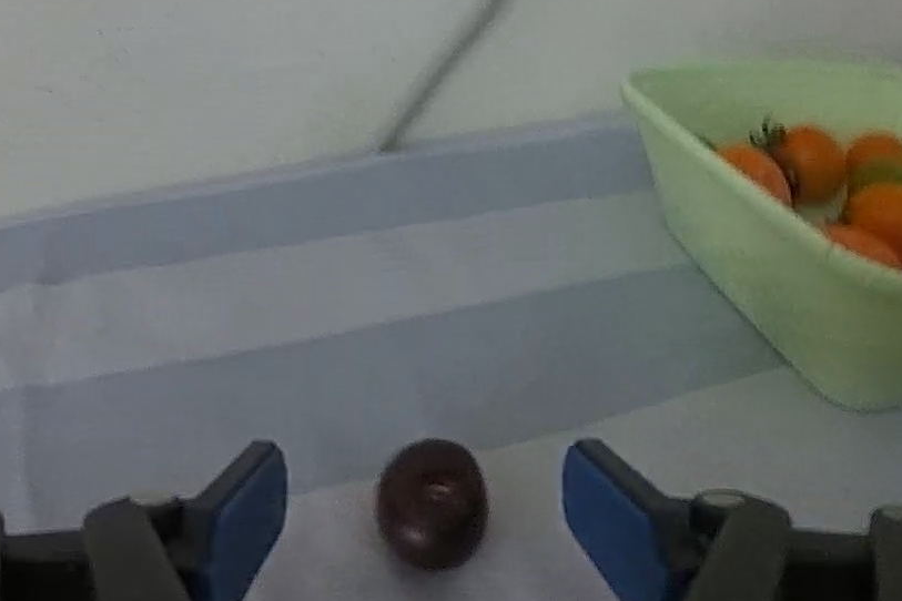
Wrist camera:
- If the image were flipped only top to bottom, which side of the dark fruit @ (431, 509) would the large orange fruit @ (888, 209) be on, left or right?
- right
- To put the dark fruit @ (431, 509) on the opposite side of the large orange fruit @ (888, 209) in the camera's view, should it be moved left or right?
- right
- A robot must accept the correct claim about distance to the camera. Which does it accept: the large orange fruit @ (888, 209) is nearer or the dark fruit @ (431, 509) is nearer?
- the dark fruit is nearer
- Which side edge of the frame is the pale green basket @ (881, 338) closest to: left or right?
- right
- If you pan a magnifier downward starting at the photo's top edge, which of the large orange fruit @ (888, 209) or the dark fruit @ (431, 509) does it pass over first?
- the large orange fruit
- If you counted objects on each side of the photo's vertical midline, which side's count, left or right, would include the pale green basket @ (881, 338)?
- right
